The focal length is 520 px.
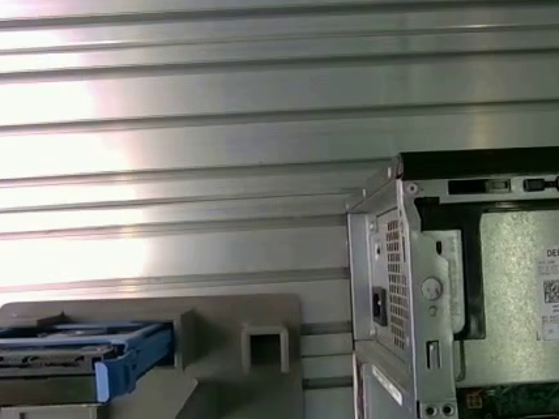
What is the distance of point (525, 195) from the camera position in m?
0.216

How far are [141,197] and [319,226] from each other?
133mm

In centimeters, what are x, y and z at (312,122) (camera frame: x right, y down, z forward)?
(2.5, -6.5, 39.1)

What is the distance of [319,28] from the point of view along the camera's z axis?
1.307ft

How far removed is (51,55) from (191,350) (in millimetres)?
243

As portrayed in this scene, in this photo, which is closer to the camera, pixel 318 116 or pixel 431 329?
pixel 431 329

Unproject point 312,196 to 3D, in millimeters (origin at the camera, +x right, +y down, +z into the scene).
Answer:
(25, -9, 385)

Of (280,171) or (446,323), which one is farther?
(280,171)

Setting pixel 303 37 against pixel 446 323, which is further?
pixel 303 37

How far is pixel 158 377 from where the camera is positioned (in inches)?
14.24

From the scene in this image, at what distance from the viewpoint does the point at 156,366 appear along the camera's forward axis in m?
0.308

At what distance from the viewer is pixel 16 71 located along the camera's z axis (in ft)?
1.294

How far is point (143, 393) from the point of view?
0.360m

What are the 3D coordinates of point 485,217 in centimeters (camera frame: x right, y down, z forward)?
(8.9, 0.3, 22.2)

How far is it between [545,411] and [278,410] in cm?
18.9

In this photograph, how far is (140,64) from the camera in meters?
0.395

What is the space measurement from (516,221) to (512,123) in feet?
0.646

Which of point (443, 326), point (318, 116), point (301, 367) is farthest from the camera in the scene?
point (318, 116)

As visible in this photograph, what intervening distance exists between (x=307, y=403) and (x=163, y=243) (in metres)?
0.158

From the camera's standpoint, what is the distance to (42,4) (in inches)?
15.73

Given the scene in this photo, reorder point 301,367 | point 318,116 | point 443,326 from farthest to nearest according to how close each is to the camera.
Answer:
point 318,116 > point 301,367 > point 443,326

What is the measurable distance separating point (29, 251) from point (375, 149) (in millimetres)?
267

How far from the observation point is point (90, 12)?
0.399m
